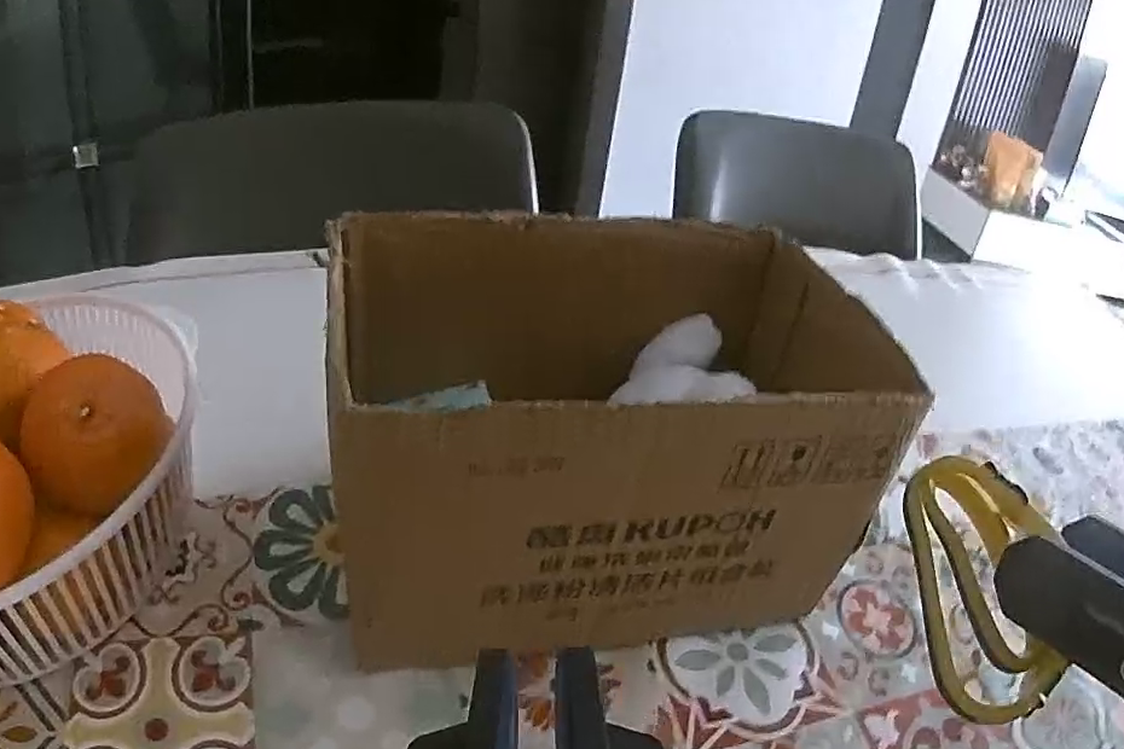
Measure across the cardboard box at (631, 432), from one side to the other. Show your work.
Actual size ≈ 20.2 cm
Edge pixels: (618, 219), (644, 640)
Size in pixels = √((644 - 618)² + (640 - 219)²) = 422 px
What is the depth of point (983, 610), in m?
0.137
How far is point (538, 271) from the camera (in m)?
0.353
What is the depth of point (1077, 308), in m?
0.781
